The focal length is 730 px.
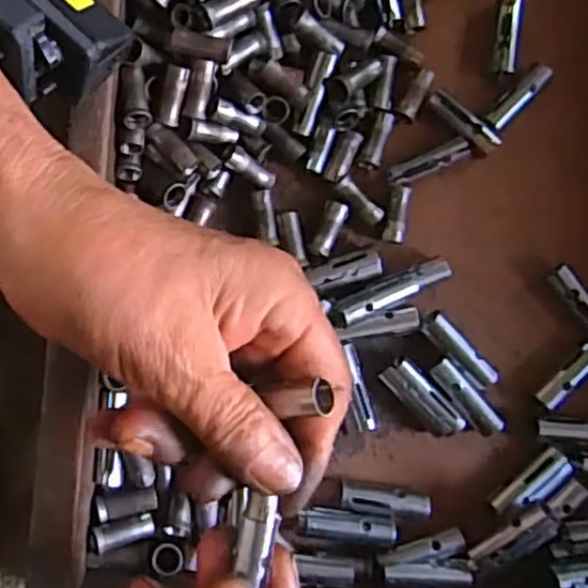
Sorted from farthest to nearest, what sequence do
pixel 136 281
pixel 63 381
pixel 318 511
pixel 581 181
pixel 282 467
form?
1. pixel 581 181
2. pixel 318 511
3. pixel 63 381
4. pixel 282 467
5. pixel 136 281

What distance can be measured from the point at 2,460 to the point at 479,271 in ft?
0.753

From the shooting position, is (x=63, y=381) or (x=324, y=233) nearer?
(x=63, y=381)

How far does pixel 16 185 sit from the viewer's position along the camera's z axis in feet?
0.666

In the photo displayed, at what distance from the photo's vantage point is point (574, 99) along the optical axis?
34.8 cm

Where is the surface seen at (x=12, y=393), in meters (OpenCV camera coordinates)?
(-0.126, 0.045, 0.319)

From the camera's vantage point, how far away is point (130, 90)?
0.945 feet

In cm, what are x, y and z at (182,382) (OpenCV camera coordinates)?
(-3.2, 2.5, 20.8)

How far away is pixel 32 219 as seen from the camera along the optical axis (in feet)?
0.661

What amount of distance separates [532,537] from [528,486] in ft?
0.073

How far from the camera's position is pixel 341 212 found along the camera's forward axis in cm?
32.3

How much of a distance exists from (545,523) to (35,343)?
0.735 feet

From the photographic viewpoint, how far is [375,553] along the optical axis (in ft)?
1.053

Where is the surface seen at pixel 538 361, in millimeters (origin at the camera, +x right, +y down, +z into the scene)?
(105, 29, 341)

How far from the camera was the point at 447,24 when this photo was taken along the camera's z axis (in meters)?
0.340

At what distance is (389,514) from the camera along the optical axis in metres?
0.320

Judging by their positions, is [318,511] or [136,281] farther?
[318,511]

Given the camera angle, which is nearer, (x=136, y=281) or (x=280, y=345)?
(x=136, y=281)

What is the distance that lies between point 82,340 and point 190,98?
0.132 metres

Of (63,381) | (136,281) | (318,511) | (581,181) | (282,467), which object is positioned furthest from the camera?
(581,181)

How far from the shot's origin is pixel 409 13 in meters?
0.332

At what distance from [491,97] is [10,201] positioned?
226 mm

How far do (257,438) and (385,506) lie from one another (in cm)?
11.6
